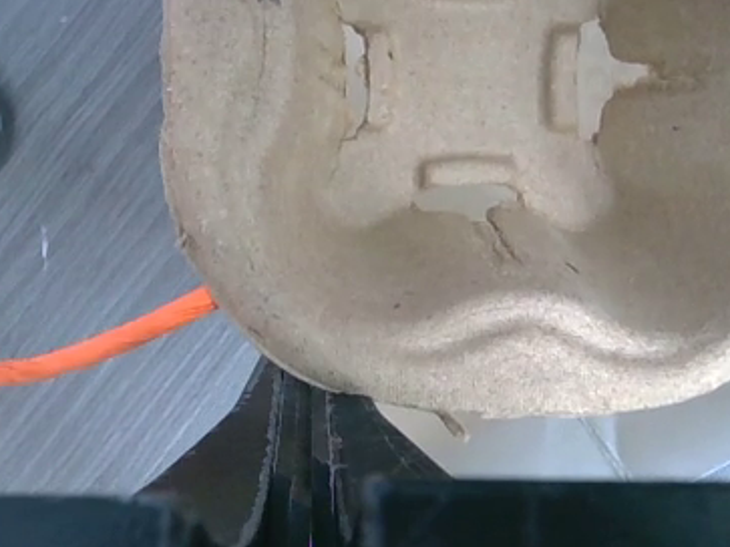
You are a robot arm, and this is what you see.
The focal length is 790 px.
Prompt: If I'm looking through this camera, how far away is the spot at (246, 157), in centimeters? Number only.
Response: 11.6

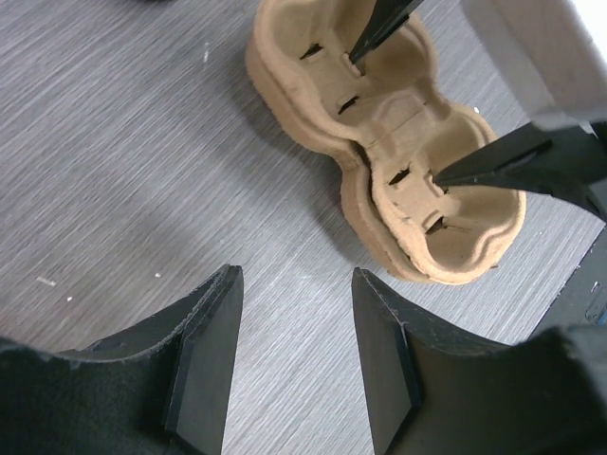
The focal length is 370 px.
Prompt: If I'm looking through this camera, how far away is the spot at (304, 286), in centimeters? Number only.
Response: 28.9

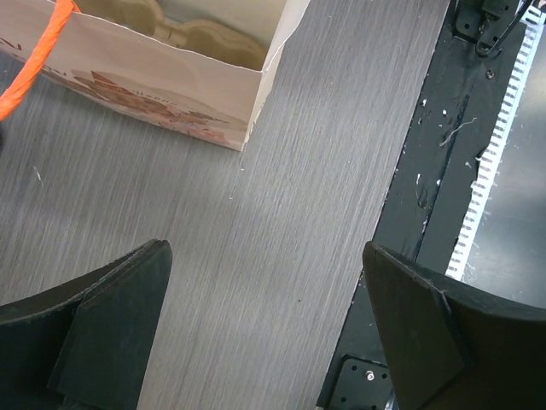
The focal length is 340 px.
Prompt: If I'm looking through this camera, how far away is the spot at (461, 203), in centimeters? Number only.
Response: 41.3

